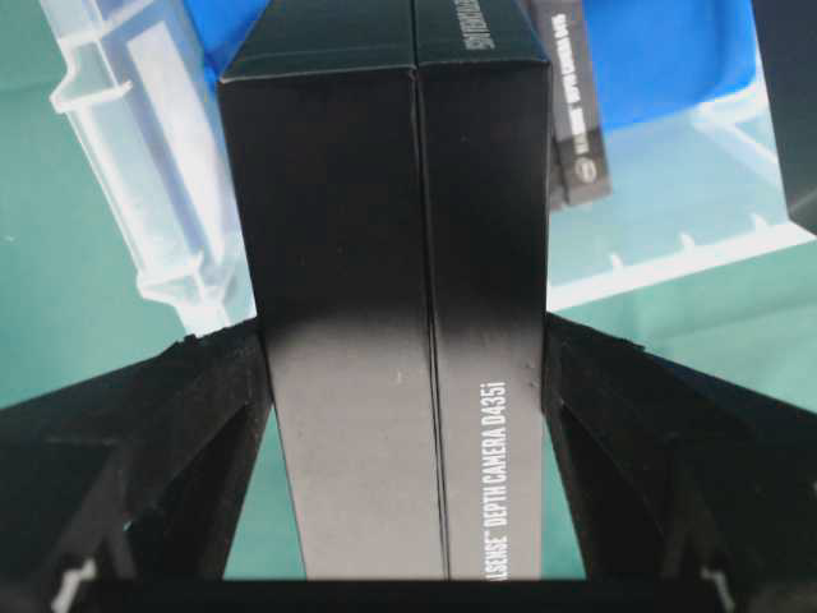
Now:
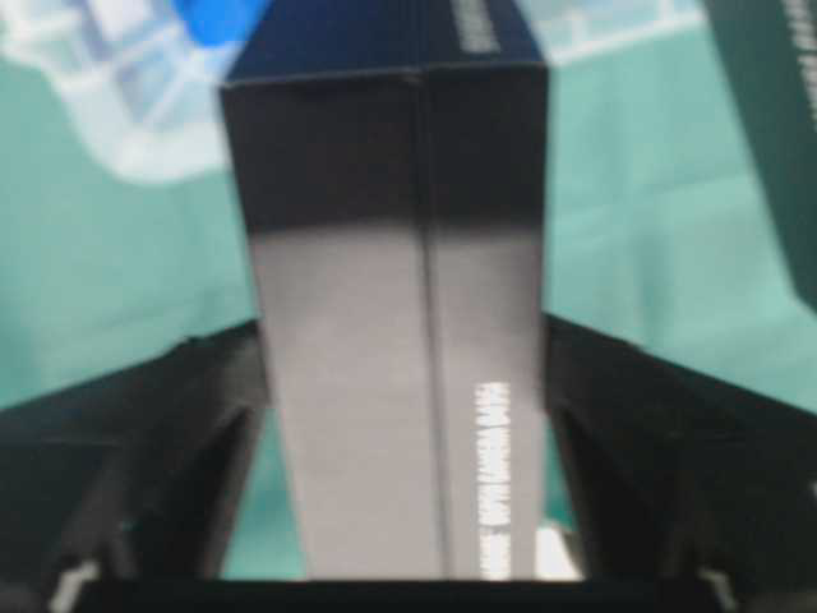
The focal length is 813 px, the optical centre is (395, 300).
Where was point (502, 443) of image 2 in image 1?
moved
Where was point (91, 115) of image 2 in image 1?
hidden
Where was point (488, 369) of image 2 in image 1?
moved
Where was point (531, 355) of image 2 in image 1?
moved
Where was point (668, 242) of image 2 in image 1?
hidden
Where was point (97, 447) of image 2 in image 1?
on the gripper
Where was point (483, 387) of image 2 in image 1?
moved
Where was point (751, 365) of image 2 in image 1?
hidden
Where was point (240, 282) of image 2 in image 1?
hidden
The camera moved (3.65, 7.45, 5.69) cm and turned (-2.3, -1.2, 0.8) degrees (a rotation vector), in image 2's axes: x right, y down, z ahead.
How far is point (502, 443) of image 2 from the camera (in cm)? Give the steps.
Match in image 1: it moved, so can't triangulate
Depth by eye ≈ 15.5 cm
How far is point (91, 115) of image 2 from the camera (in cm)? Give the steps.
Match in image 1: hidden, so can't triangulate
Depth by eye ≈ 27.6 cm
